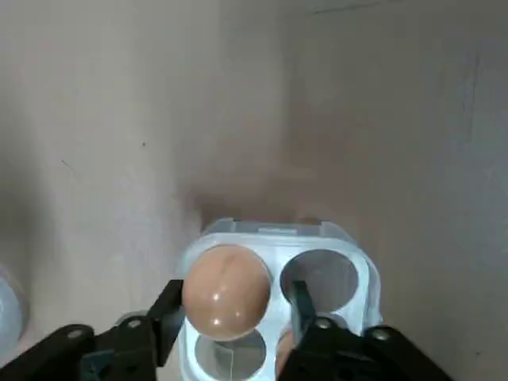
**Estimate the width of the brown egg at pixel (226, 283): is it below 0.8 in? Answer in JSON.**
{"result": false}

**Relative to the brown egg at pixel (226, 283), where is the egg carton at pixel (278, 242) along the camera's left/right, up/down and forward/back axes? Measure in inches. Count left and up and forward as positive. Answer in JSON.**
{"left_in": -0.9, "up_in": 0.6, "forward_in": 0.7}

